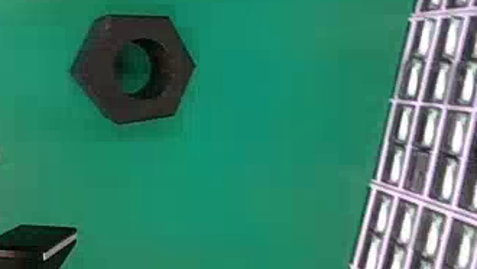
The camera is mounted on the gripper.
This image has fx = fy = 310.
1. What does the black hexagonal nut at <148, 31> measure across?
91 mm
